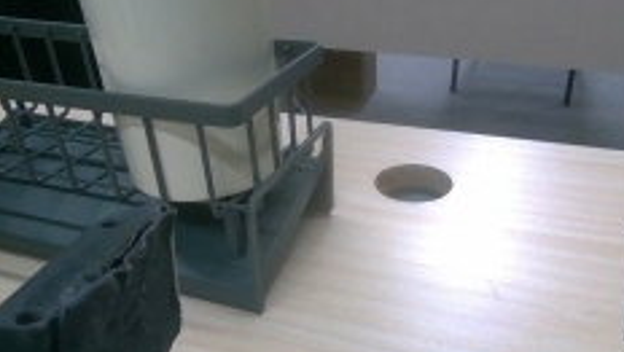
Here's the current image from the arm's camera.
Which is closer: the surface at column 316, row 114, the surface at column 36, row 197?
The surface at column 36, row 197.
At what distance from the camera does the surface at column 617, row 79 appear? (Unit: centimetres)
229.6 cm.
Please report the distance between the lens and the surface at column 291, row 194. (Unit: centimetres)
31.3 cm.
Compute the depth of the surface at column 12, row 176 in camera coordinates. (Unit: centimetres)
36.2 cm.
